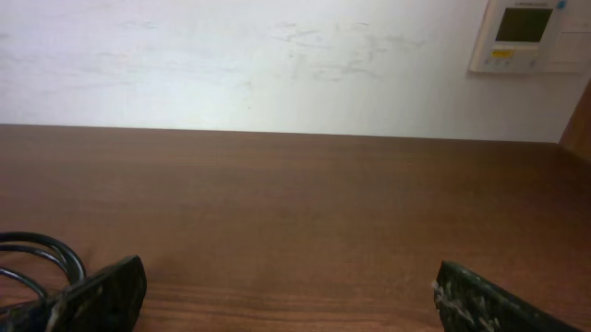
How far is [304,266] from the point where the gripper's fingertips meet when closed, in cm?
23.3

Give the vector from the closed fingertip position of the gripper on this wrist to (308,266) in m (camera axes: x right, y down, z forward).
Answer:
(0.017, 0.073, 0.222)

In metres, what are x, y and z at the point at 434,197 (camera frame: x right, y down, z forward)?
(0.207, 0.048, 0.438)

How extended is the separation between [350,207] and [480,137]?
16.03 inches

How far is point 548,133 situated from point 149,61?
2.695ft

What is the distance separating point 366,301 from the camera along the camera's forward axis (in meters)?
0.283

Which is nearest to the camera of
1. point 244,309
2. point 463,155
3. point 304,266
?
point 244,309

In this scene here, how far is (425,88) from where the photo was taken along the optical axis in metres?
0.581

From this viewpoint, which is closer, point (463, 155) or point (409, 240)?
point (409, 240)

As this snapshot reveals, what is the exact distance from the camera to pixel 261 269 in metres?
0.312

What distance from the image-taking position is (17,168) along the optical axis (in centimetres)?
47.3

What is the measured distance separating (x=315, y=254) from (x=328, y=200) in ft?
0.344

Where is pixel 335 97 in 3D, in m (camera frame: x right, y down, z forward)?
(0.084, -0.134, 0.592)

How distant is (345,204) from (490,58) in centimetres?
40.3

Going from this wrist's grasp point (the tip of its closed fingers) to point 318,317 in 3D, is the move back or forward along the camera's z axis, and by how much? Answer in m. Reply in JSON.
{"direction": "forward", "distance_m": 0.171}

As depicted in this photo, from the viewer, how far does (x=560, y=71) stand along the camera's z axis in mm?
557

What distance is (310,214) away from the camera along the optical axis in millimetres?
395

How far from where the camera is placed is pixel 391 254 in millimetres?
336

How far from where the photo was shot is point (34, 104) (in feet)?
1.975

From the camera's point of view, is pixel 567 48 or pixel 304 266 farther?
pixel 567 48

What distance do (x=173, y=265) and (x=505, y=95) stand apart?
0.658m

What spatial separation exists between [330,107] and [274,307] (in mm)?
421

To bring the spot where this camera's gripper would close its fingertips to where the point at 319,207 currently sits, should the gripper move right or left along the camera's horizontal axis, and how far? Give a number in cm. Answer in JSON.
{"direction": "right", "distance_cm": 3.7}

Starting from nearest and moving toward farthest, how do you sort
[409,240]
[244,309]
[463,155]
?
[244,309], [409,240], [463,155]

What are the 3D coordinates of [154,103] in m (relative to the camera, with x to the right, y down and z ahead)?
(-0.278, -0.124, 0.601)

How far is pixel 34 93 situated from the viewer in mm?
591
